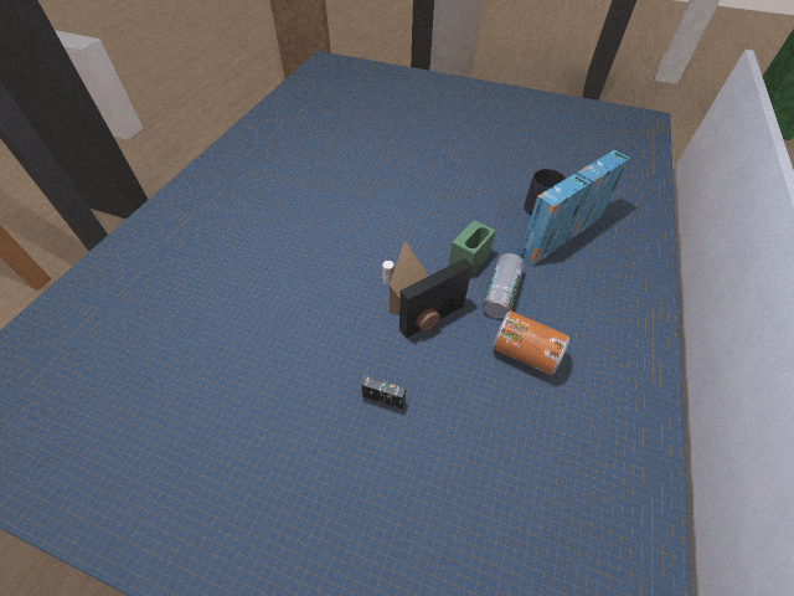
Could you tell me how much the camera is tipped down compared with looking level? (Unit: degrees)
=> 52
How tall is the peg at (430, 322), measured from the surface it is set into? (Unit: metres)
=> 0.015
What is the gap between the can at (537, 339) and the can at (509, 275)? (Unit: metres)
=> 0.011
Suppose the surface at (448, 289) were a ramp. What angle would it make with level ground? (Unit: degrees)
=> 90
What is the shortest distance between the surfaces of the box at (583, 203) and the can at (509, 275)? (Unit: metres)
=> 0.034
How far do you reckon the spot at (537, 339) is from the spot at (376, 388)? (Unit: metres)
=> 0.275
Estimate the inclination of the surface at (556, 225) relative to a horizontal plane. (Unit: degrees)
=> 90
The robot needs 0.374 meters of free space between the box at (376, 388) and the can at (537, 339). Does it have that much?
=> no
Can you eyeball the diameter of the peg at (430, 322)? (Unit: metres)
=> 0.042
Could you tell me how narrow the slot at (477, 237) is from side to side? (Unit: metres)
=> 0.026
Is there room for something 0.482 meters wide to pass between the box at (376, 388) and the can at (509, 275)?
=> no
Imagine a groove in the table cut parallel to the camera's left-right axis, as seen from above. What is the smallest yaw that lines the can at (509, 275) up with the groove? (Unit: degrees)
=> 68
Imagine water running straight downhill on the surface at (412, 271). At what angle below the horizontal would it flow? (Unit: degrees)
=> 59
